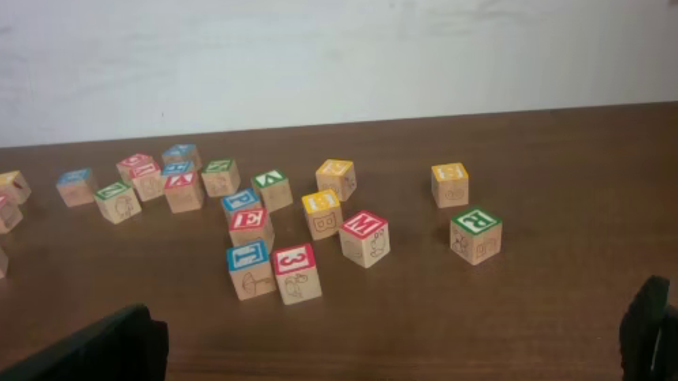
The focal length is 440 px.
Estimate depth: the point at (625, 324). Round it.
Approximately 4 in.

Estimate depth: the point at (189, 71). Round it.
Approximately 24 in.

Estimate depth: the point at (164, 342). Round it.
Approximately 4 in.

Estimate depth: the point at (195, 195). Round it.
Approximately 19 in.

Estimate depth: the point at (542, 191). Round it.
Approximately 17 in.

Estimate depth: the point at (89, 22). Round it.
Approximately 24 in.

